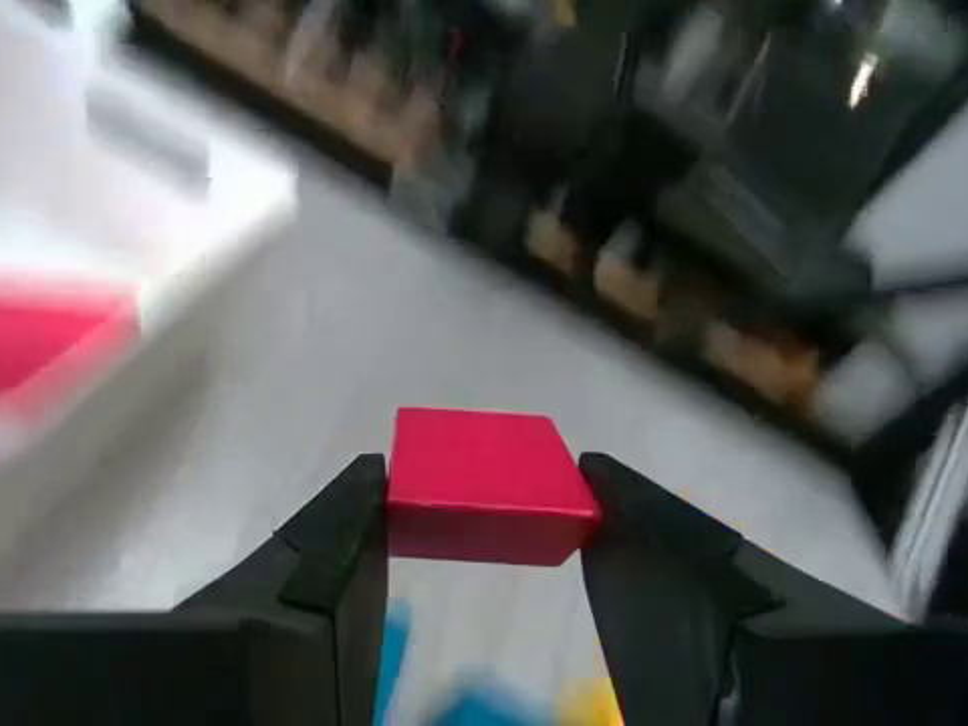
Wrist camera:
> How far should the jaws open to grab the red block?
2.8 centimeters
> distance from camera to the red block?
9.5 centimeters
